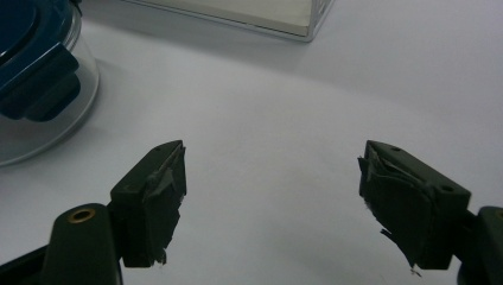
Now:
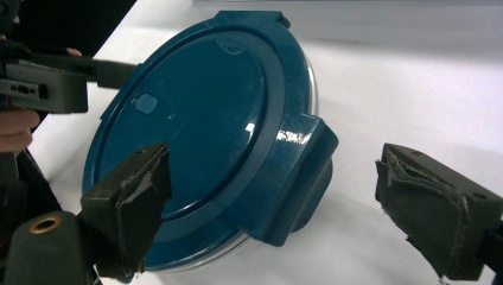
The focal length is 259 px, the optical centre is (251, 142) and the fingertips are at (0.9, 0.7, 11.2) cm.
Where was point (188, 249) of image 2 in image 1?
out of view
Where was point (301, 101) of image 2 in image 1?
[60, 25]
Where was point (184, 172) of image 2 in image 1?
out of view
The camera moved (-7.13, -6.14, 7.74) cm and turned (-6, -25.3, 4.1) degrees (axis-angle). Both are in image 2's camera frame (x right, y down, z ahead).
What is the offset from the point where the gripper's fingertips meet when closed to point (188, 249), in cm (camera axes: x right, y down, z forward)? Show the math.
Same point in image 1: out of view, so can't triangulate
Depth ≈ 10.3 cm
Right of the camera = (x − centre x) × depth ÷ focal length = (188 − 251) × 10.3 ÷ 259 = -2.5 cm
Down from the camera = (y − centre y) × depth ÷ focal length = (249 − 142) × 10.3 ÷ 259 = 4.3 cm
Offset = (right, down, depth) − fingertips = (-2.5, 4.3, 10.3) − (0.9, 0.7, 11.2) = (-3.4, 3.6, -0.9) cm
Between the fingers? no
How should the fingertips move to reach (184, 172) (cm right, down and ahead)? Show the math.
Same point in image 1: out of view, so can't triangulate
Depth ≈ 11.7 cm
Right of the camera = (x − centre x) × depth ÷ focal length = (184 − 251) × 11.7 ÷ 259 = -3.0 cm
Down from the camera = (y − centre y) × depth ÷ focal length = (172 − 142) × 11.7 ÷ 259 = 1.4 cm
Offset = (right, down, depth) − fingertips = (-3.0, 1.4, 11.7) − (0.9, 0.7, 11.2) = (-3.9, 0.7, 0.5) cm
Between the fingers? maybe
